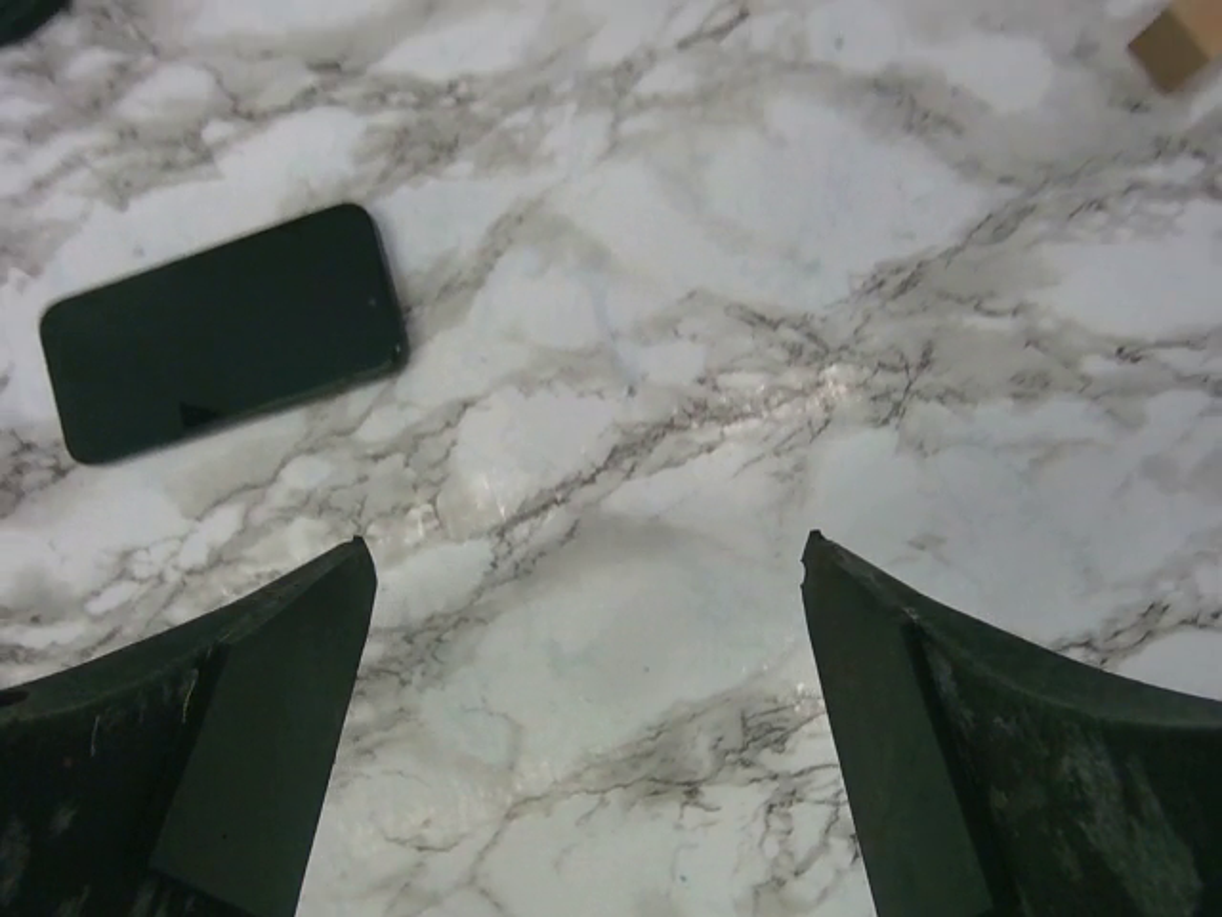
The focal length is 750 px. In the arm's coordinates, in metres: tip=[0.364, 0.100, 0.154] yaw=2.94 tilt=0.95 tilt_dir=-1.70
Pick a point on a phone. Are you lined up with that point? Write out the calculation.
Phone: pixel (281, 316)
Spot straight below the gripper: (633, 540)
Gap right in the picture ≈ -0.138 m
Gap up in the picture ≈ 0.089 m
Picture right, in the arm's axes = (cos(yaw), sin(yaw)) = (cos(2.94), sin(2.94)) = (-0.980, 0.200)
Picture up, in the arm's axes = (-sin(yaw), cos(yaw)) = (-0.200, -0.980)
Move = gap right × picture right + gap up × picture up = -0.138 × (-0.980, 0.200) + 0.089 × (-0.200, -0.980) = (0.117, -0.115) m
Target = tip + move = (0.364, 0.100) + (0.117, -0.115) = (0.481, -0.015) m
Length of the move = √(0.117² + (-0.115)²) = 0.164 m
Lined up (within 0.02 m)? 0.164 ≥ 0.02, so no
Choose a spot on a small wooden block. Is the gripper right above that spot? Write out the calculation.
Small wooden block: pixel (1180, 39)
Spot straight below the gripper: (633, 540)
Gap right in the picture ≈ 0.197 m
Gap up in the picture ≈ 0.175 m
Picture right, in the arm's axes = (cos(yaw), sin(yaw)) = (cos(2.94), sin(2.94)) = (-0.980, 0.200)
Picture up, in the arm's axes = (-sin(yaw), cos(yaw)) = (-0.200, -0.980)
Move = gap right × picture right + gap up × picture up = 0.197 × (-0.980, 0.200) + 0.175 × (-0.200, -0.980) = (-0.228, -0.132) m
Target = tip + move = (0.364, 0.100) + (-0.228, -0.132) = (0.136, -0.032) m
Length of the move = √((-0.228)² + (-0.132)²) = 0.263 m
Lined up (within 0.02 m)? 0.263 ≥ 0.02, so no
